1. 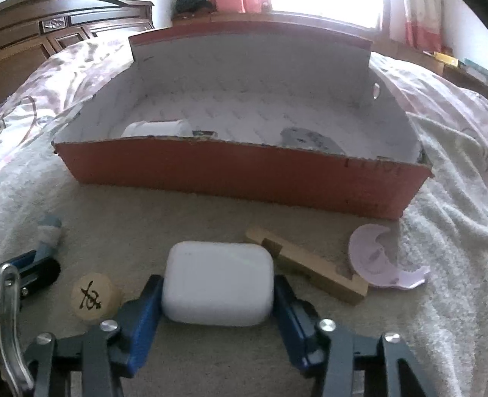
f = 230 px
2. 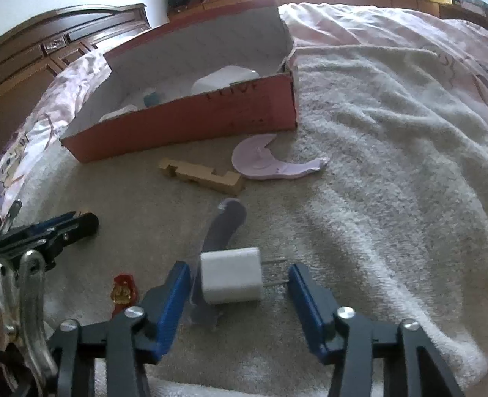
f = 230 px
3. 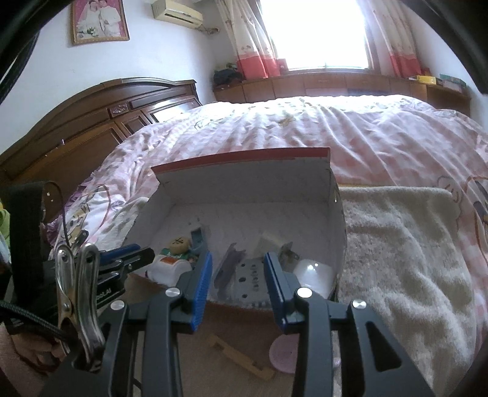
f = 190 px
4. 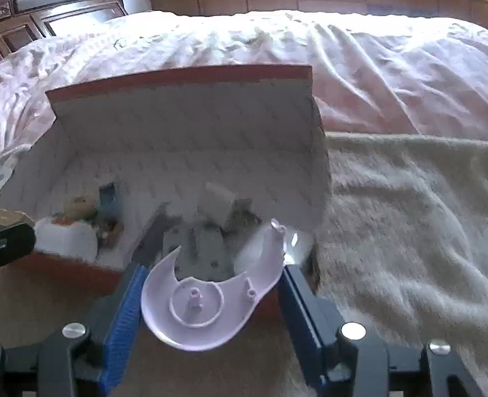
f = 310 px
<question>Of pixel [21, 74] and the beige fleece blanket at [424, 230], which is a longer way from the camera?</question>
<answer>pixel [21, 74]</answer>
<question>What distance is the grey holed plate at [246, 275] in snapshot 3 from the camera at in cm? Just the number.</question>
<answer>18.3</answer>
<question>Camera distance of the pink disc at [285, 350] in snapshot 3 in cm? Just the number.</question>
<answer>13.1</answer>
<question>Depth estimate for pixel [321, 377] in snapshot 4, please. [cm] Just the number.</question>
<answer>6.6</answer>
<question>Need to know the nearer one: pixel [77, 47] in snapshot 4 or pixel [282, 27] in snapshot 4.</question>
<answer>pixel [282, 27] in snapshot 4</answer>
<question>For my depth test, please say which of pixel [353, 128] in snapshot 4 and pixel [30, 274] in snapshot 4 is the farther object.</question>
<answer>pixel [353, 128] in snapshot 4</answer>
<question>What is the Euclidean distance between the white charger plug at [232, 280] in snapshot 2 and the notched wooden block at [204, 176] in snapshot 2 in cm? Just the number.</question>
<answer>8.6</answer>
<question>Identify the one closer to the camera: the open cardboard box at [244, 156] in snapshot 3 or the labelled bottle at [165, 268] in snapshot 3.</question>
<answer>labelled bottle</answer>
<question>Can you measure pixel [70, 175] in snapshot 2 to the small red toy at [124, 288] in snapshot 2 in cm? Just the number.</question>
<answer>22.1</answer>
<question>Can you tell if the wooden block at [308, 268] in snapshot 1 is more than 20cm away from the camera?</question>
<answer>No</answer>
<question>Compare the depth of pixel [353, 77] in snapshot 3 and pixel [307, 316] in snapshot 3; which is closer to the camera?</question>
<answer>pixel [307, 316] in snapshot 3</answer>
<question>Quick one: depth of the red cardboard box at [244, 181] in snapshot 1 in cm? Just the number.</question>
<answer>14.0</answer>
